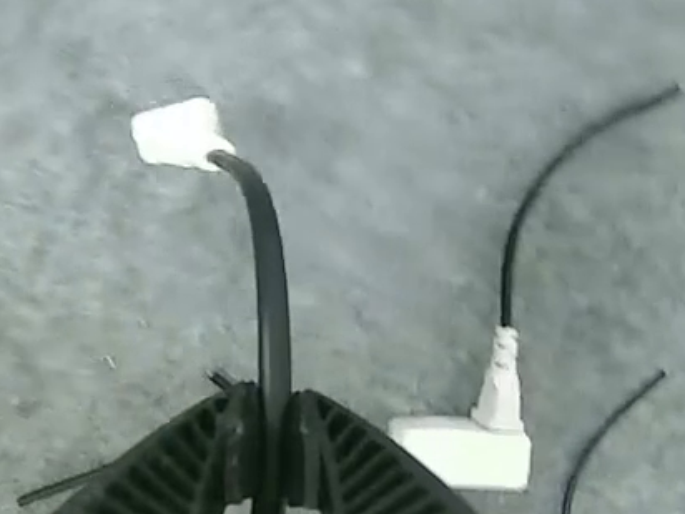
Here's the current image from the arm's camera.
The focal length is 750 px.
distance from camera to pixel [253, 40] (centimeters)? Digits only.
26.6
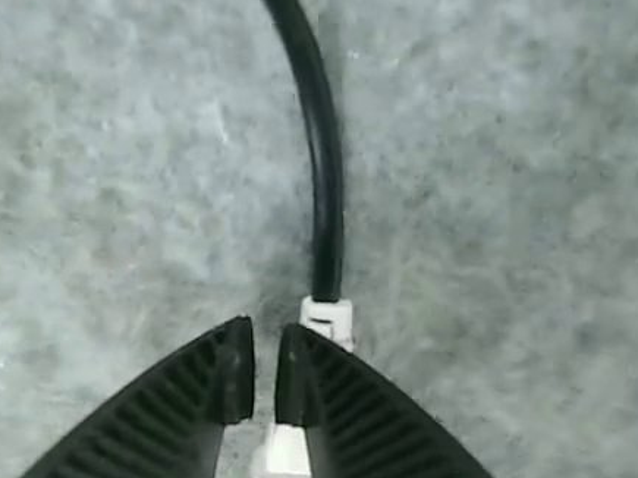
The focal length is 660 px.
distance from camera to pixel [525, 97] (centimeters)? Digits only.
11.3
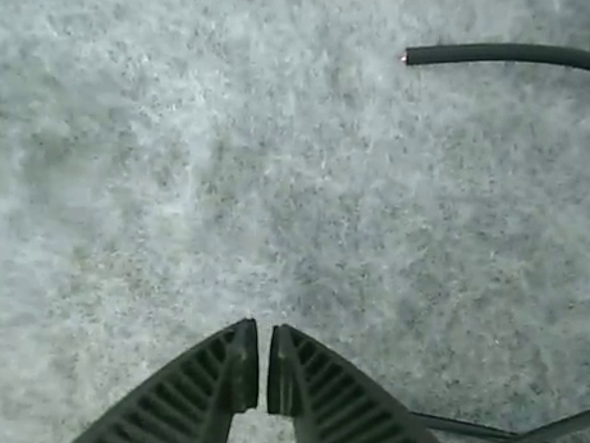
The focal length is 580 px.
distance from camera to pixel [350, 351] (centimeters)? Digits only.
15.3
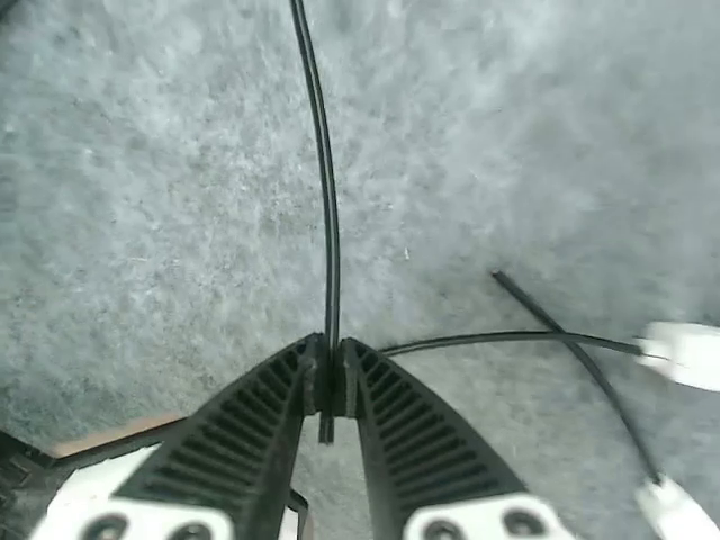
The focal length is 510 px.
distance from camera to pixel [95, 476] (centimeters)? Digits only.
21.0
